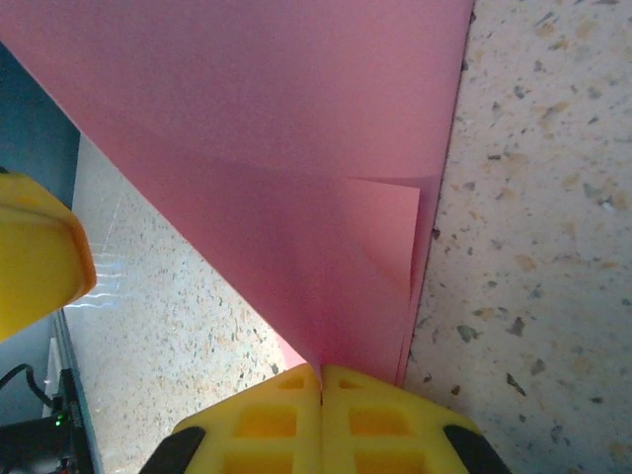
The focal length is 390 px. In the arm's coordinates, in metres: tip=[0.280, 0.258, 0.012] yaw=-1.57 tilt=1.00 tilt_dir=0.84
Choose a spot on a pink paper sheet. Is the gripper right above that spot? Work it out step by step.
Pink paper sheet: at (281, 127)
Where the gripper would land: (351, 378)
Gap right in the picture ≈ -0.006 m
Gap up in the picture ≈ 0.064 m
Picture right, in the arm's axes = (cos(yaw), sin(yaw)) = (cos(-1.57), sin(-1.57)) = (0.001, -1.000)
Picture up, in the arm's axes = (-sin(yaw), cos(yaw)) = (1.000, 0.001)
Move = gap right × picture right + gap up × picture up = -0.006 × (0.001, -1.000) + 0.064 × (1.000, 0.001) = (0.064, 0.006) m
Target = tip + move = (0.280, 0.258) + (0.064, 0.006) = (0.344, 0.264) m
Distance to move = √(0.064² + 0.006²) = 0.064 m
Lined up (within 0.02 m)? 0.064 ≥ 0.02, so no
